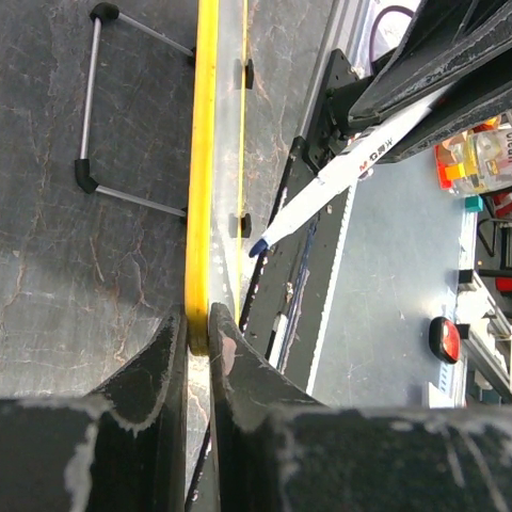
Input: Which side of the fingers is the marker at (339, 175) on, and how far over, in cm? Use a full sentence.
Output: The left/right displacement of the marker at (339, 175) relative to the tool tip is 4.6 centimeters right.
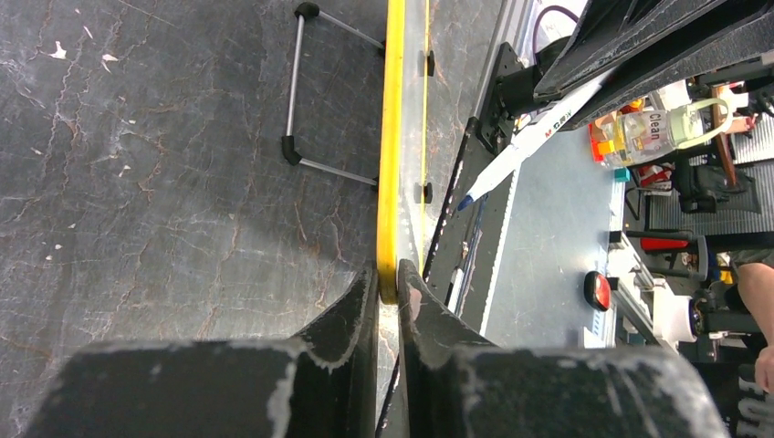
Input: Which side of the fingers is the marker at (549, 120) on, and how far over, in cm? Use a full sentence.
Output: The left/right displacement of the marker at (549, 120) relative to the tool tip is 6.5 centimeters right.
